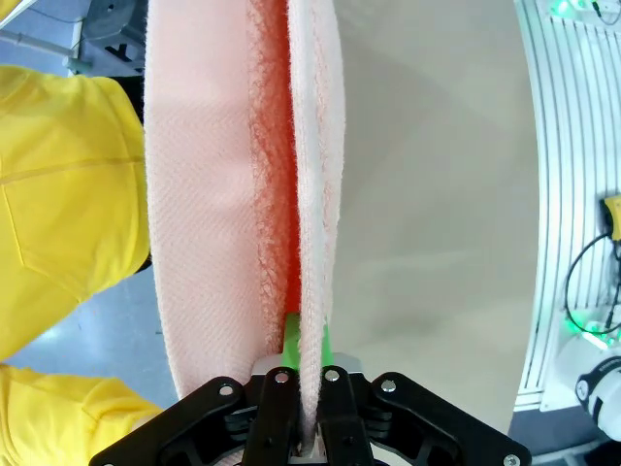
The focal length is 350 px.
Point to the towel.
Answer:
(244, 193)

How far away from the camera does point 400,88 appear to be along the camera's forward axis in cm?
43.9

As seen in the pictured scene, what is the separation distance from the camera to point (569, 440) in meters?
1.390

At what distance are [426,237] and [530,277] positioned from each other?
6.85 inches

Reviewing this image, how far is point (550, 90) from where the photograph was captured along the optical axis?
51.1cm

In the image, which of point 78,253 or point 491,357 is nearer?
point 78,253

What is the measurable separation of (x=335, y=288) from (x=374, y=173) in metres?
0.170

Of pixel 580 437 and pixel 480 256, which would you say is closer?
pixel 480 256

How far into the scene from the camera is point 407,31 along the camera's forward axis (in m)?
0.423

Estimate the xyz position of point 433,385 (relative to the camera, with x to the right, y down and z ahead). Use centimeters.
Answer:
(19.4, 23.0, 49.6)

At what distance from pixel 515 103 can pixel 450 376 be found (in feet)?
1.367

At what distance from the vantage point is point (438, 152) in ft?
1.457

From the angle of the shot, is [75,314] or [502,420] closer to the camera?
[502,420]

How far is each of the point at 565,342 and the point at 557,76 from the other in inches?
20.84

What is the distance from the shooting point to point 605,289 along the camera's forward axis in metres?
0.541

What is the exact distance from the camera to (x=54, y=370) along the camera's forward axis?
185.5 cm

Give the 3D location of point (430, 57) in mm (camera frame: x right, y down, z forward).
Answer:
(167, -250, 424)

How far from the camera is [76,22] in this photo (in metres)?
1.412
